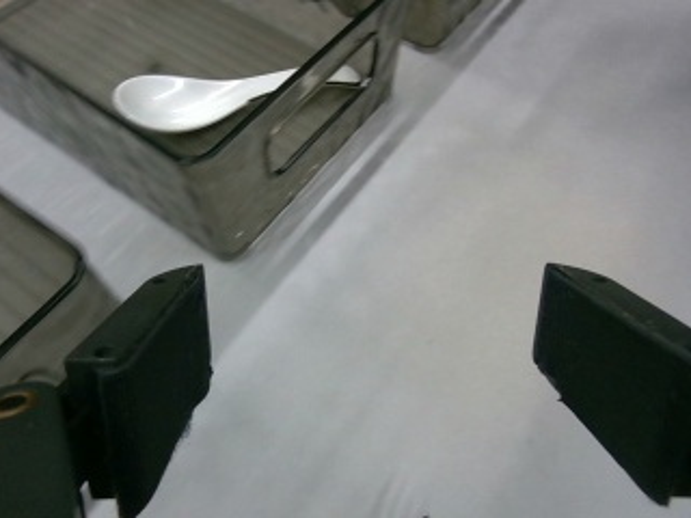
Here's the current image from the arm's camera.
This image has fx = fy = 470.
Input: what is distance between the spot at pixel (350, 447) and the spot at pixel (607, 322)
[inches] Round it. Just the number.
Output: 5
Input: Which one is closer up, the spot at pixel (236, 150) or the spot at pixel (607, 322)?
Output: spot at pixel (607, 322)
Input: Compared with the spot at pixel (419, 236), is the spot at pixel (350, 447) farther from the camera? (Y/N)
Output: N
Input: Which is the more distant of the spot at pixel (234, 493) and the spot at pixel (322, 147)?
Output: spot at pixel (322, 147)
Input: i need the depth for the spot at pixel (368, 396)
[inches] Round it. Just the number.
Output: 8
